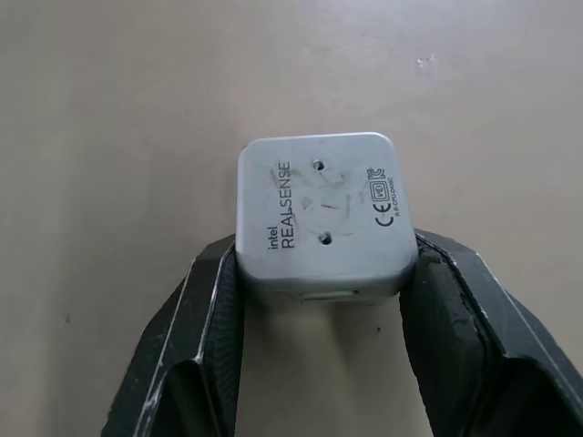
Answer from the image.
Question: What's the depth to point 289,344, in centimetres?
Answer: The depth is 9.4cm.

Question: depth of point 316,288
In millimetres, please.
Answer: About 82mm.

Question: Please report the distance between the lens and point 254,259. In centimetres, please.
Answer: The depth is 8.2cm.

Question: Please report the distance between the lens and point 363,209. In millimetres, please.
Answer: Around 88mm.

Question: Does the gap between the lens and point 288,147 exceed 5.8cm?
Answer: yes

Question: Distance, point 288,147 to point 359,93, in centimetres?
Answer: I'd say 5.6cm.

